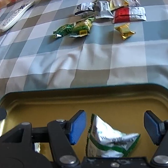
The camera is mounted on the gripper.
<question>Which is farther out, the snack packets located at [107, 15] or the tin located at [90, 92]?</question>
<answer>The snack packets</answer>
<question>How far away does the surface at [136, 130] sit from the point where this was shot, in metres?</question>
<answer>0.201 m</answer>
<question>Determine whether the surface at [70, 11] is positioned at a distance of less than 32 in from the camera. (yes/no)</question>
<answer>Yes</answer>
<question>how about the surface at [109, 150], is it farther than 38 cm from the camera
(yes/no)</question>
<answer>No</answer>
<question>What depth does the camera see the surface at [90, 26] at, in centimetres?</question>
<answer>34.4 cm</answer>
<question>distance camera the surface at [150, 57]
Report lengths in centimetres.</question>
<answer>26.0 cm</answer>
